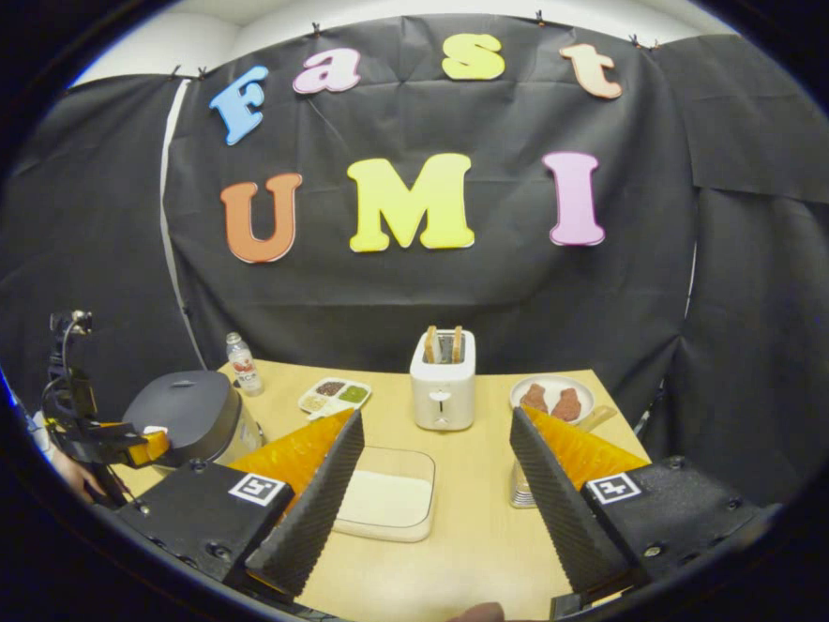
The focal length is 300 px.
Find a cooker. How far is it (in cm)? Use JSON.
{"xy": [190, 415], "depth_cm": 32.3}
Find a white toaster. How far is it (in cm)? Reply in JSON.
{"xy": [443, 380], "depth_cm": 53.8}
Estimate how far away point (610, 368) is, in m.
0.881
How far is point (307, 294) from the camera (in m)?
0.895
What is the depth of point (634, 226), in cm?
76.7
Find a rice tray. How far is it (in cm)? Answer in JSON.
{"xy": [388, 497], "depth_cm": 37.9}
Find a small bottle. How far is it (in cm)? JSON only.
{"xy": [243, 364], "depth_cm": 64.2}
